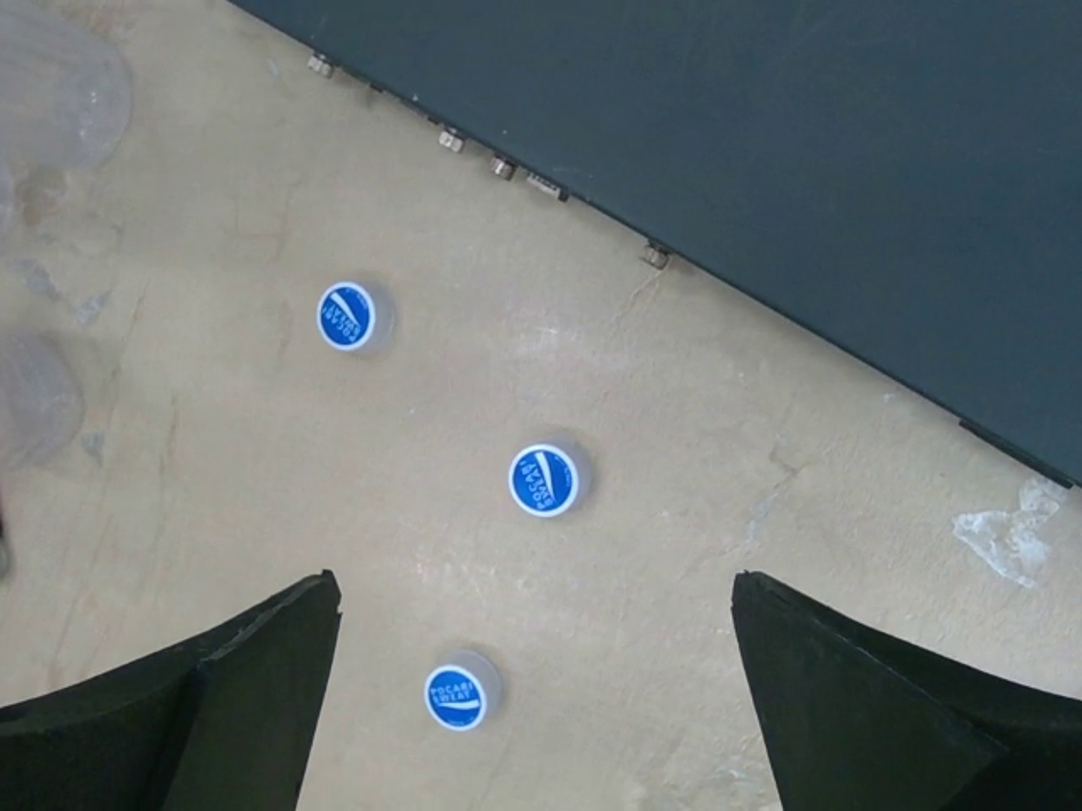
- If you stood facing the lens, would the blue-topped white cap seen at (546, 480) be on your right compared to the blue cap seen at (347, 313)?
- no
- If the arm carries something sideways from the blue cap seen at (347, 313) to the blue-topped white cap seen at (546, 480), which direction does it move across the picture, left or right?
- right
